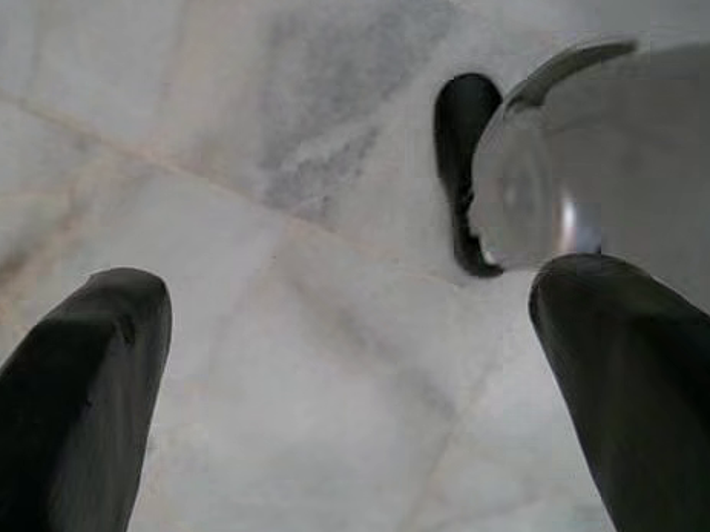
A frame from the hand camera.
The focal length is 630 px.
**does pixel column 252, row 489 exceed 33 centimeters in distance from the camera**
yes

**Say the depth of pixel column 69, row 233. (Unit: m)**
about 0.635 meters

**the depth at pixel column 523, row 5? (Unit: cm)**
about 56.9 centimeters

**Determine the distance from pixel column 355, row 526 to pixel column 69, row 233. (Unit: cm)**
about 43.3 centimeters

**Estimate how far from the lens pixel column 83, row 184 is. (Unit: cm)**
about 62.5 centimeters

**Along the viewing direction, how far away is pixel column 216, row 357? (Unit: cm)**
about 65.0 centimeters

